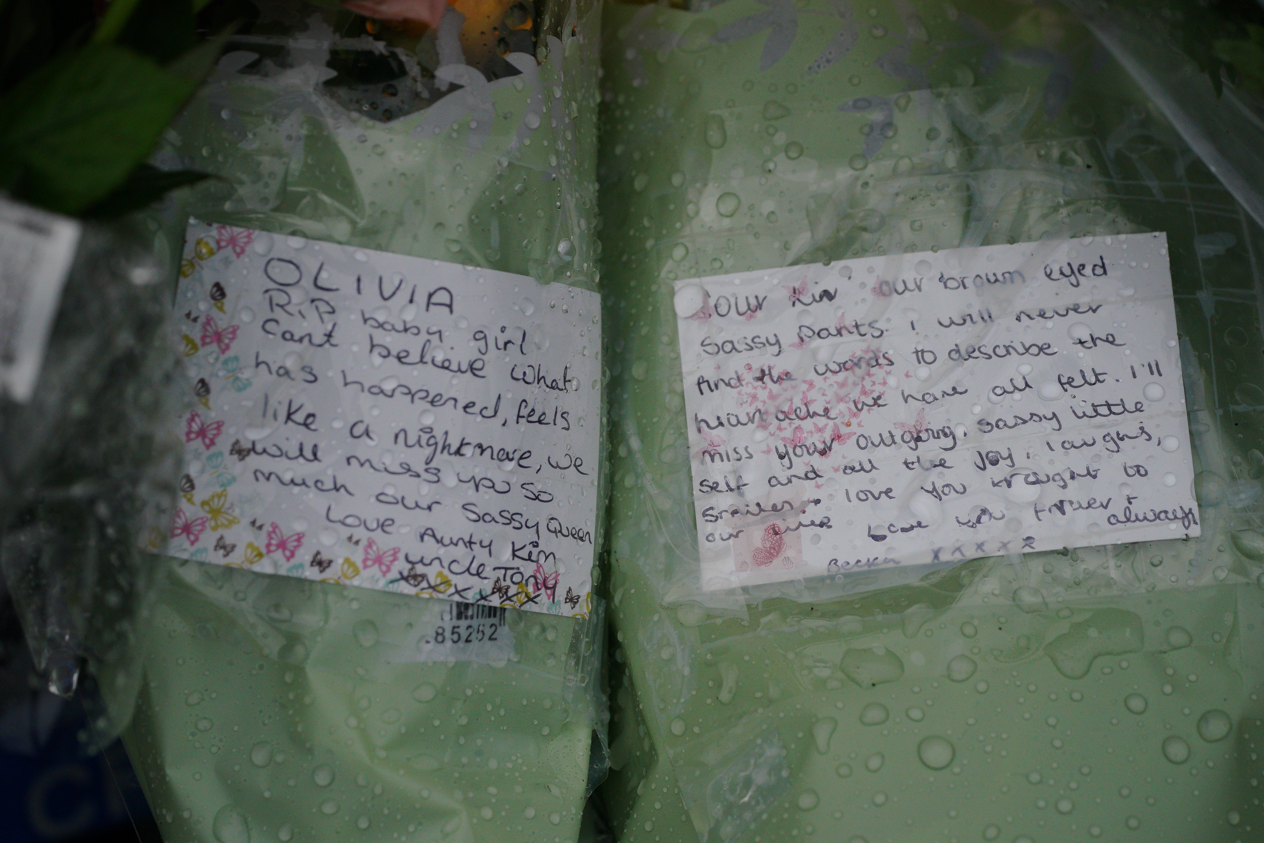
What distance separates the handwritten note card at 933,408 from the camera? Tell me briefly.
About 24.6cm.
does the point at 530,80 exceed 10cm in distance from the camera
Write 1 for yes and 0 for no.
1
How far from the camera would you say the barcode label at 464,635 is? Tell me briefly.
Maybe 22.7cm.
